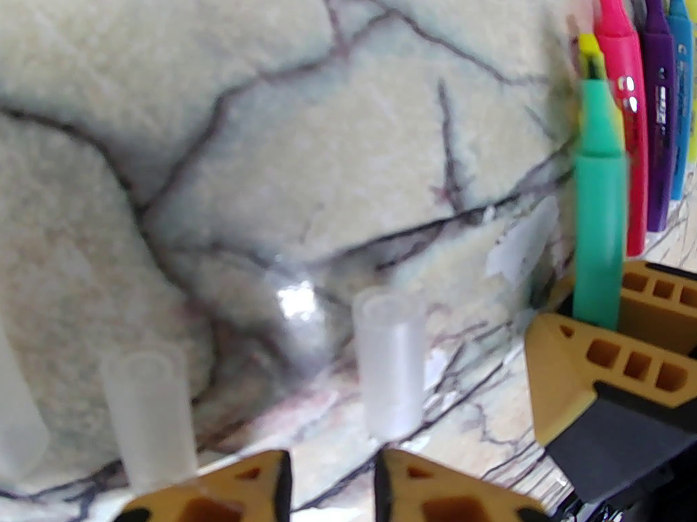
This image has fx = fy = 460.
Keeping the gripper still, would the pale translucent tube cap located at (388,317) need to go left to be in line with it? (Y/N)
Y
So, are my fingers currently left of the pen cap located at (146,387)? (Y/N)
N
In the camera frame, which vertical direction should the end effector take to move toward the pen cap located at (146,387): up or down?
Up
Should the gripper move down or up in the image if it needs to back off from the pale translucent tube cap located at (388,317)?
Down
